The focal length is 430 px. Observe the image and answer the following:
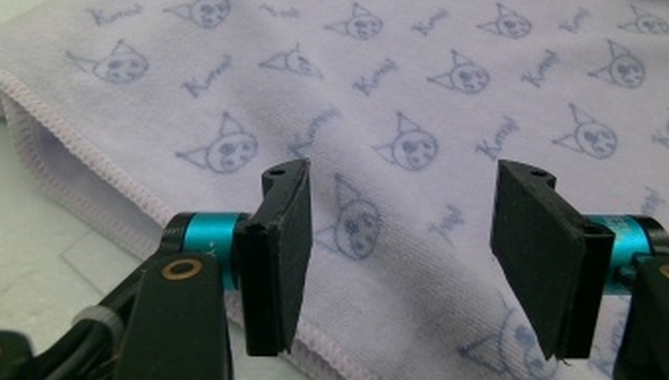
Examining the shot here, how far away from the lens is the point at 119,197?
16.2 centimetres

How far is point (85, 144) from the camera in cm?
15.5

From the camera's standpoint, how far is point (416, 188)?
16.4 cm

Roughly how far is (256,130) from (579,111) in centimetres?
14.9

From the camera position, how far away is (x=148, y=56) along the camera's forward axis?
0.187 meters

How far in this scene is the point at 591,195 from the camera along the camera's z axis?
0.541 ft

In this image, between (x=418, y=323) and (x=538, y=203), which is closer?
(x=538, y=203)

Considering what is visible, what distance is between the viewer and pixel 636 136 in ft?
0.606

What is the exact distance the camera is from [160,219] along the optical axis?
0.142m

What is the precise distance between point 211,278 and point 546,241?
0.059 meters

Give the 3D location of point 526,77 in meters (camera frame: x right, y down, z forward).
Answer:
(0.096, -0.056, 0.204)

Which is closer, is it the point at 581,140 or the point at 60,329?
the point at 60,329

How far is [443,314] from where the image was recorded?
122 mm

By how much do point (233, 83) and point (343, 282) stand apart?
100 mm

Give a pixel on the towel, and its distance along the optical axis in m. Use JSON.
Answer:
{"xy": [457, 85], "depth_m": 0.201}

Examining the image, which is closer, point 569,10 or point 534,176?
point 534,176

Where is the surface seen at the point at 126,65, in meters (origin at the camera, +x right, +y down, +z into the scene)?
(-0.087, -0.053, 0.182)

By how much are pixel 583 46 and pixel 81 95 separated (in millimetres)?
241
